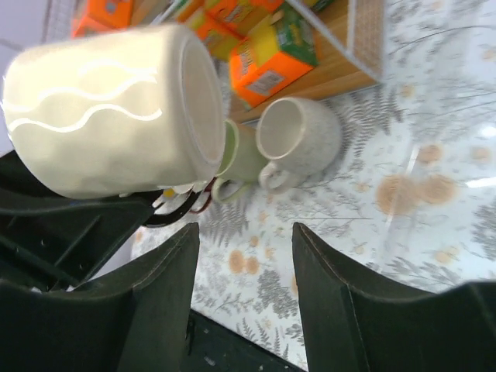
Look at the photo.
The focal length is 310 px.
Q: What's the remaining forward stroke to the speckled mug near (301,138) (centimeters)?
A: about 18.4 centimeters
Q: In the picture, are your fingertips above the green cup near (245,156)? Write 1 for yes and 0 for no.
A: 0
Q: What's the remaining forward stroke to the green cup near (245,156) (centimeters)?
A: about 23.5 centimeters
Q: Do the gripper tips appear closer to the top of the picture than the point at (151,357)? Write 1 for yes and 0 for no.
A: 1
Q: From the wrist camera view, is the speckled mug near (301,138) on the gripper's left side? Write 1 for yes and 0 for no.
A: 0
